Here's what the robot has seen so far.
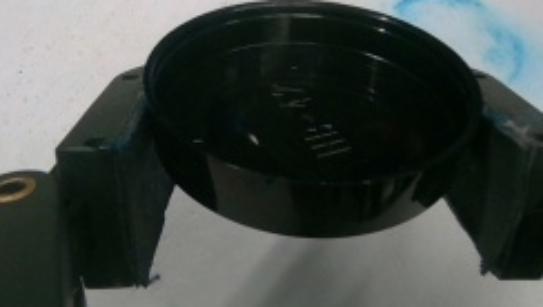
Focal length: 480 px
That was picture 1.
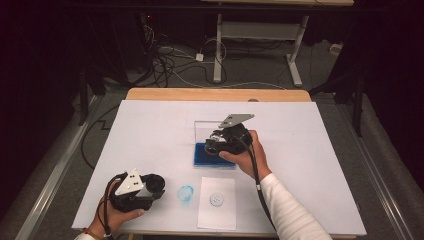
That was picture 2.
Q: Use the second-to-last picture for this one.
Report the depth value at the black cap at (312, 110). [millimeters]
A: Around 101mm.
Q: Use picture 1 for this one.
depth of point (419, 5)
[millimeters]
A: Around 171mm.
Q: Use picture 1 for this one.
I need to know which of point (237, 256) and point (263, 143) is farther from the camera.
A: Point (237, 256).
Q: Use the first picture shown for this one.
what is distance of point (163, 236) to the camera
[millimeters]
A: Around 139mm.
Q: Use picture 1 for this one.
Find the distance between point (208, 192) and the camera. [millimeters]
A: Around 79mm.
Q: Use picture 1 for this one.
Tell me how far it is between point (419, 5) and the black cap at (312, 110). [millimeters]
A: Around 94mm.
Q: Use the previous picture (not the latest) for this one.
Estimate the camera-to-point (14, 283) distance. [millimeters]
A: Around 57mm.
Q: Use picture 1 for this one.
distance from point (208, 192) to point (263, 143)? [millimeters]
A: Around 22mm.
